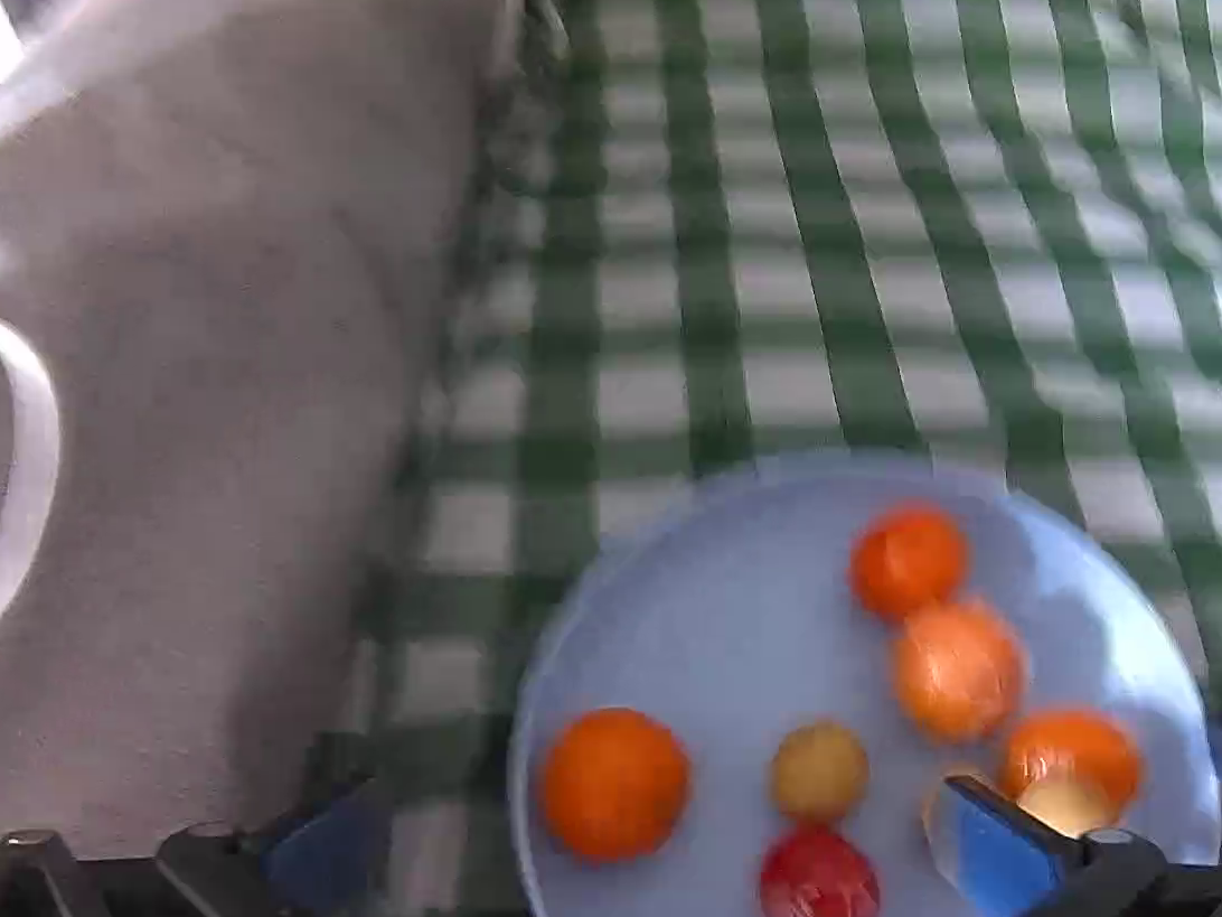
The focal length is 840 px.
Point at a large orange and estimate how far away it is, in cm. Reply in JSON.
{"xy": [616, 784], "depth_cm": 19.0}
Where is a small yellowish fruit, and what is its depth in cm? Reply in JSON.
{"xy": [818, 773], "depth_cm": 20.3}
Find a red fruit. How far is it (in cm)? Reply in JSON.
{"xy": [818, 888], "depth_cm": 18.4}
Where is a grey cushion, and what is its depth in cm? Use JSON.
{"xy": [186, 337], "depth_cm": 15.9}
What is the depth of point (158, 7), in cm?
19.0
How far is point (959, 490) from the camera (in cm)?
24.6
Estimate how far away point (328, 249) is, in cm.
20.8
